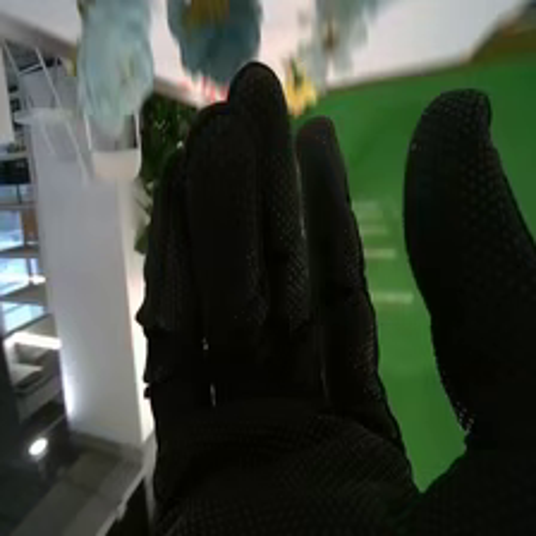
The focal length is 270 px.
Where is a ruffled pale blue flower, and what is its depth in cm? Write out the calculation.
Location: (214, 51)
Opposite edges: (180, 43), (259, 43)
Size in the image = 259 - 180 = 79 px
Physical size ≈ 3.9 cm
Depth = focal length * physical size / size in the image = 270 * 3.9 / 79 = 13.3 cm
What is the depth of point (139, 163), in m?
2.382
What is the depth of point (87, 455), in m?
2.988
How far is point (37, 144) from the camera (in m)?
2.581
